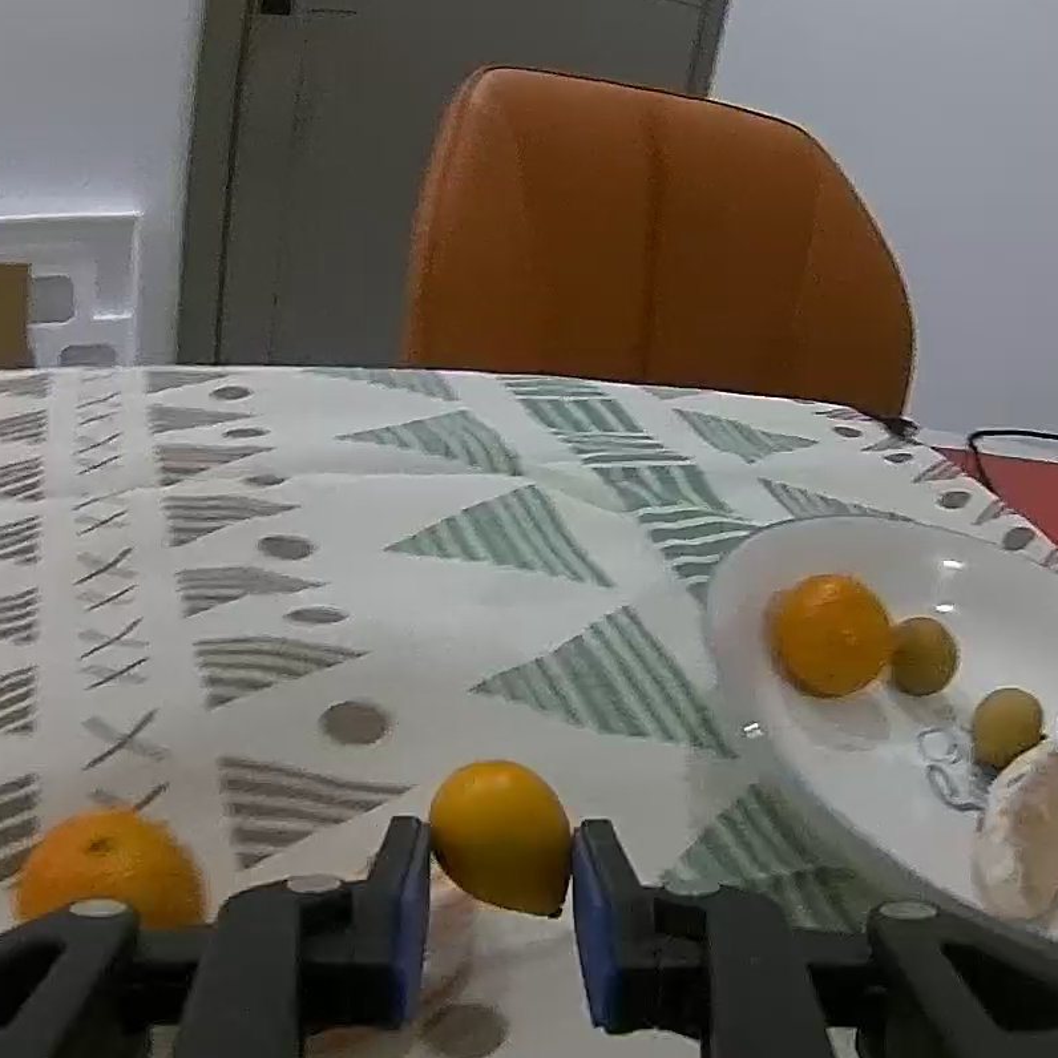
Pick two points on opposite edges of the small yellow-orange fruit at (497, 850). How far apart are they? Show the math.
Actual size ~ 2.2 cm
Endpoints: (490, 905), (510, 762)
Size in the image = sqrt((510 - 490)**2 + (905 - 762)**2) = 144 px
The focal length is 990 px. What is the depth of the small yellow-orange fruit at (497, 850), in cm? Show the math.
Depth = focal length * actual size / size in the image = 990 * 2.2 / 144 = 15.1 cm
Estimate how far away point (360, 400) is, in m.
0.45
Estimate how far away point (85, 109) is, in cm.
131.8
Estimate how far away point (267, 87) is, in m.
1.39
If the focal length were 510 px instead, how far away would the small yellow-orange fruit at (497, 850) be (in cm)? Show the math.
Depth = focal length * actual size / size in the image = 510 * 2.2 / 144 = 7.8 cm
